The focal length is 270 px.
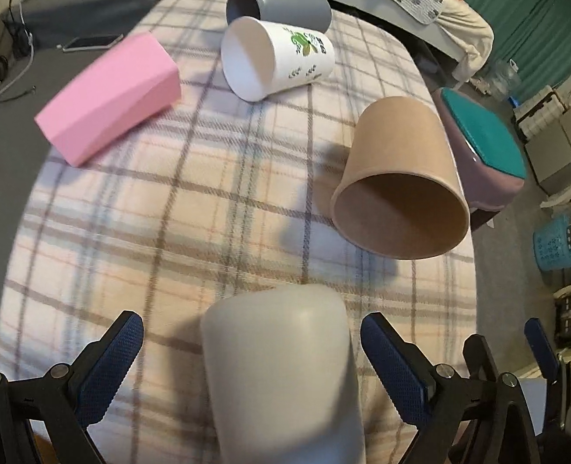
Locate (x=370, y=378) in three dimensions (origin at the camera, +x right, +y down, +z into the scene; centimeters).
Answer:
(6.1, 9.9, 15.9)

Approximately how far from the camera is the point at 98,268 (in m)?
0.135

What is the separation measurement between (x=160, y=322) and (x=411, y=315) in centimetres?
17.5

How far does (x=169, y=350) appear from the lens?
0.133 m

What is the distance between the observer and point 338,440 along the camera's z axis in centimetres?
8.3

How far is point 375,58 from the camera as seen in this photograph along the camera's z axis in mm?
298

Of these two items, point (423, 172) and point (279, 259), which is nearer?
point (423, 172)

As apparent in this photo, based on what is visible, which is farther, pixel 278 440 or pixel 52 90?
pixel 52 90

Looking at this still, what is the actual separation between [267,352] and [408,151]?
0.376 feet

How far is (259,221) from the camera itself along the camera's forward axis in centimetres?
17.4

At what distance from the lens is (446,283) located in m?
0.202

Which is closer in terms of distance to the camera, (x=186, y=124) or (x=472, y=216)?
(x=186, y=124)

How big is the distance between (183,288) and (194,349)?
36 mm

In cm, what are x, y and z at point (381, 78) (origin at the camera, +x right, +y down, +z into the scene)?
(12.4, -18.9, 28.0)

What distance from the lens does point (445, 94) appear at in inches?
16.23

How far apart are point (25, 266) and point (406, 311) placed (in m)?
0.276

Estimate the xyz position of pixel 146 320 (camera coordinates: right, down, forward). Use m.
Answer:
(-0.079, 0.051, 0.134)

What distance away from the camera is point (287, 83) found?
0.614 ft

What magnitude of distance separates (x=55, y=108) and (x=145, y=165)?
0.258 ft

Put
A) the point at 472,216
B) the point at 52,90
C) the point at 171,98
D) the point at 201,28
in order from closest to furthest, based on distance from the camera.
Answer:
the point at 171,98 → the point at 201,28 → the point at 52,90 → the point at 472,216

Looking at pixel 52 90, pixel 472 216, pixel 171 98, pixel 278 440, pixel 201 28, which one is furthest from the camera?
pixel 472 216

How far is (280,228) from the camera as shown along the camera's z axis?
0.176 metres

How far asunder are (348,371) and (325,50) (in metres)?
0.231
